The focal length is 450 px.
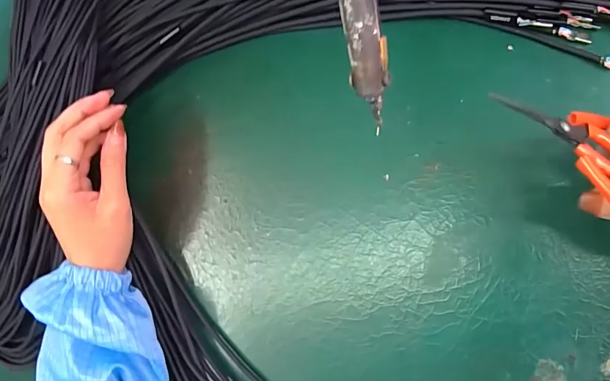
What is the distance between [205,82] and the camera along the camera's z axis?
1.029 feet

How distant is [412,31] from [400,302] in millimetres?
167

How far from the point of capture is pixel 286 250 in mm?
279

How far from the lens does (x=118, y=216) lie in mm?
276

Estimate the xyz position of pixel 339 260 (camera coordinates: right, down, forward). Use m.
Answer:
(0.021, 0.042, 0.266)

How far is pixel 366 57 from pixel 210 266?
18.8 centimetres

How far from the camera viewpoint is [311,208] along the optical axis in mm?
277

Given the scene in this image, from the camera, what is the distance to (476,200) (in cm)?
24.2

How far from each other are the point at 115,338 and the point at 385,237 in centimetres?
17.9

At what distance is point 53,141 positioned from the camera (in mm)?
264

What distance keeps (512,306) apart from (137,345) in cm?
23.0

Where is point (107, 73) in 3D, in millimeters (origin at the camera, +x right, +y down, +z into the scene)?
(-156, -98, 324)

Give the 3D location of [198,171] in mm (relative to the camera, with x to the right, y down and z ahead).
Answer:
(-75, -15, 309)

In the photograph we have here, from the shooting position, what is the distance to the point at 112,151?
284 mm

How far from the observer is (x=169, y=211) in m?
0.316

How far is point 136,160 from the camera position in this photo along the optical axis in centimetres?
33.0

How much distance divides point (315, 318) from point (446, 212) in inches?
4.04
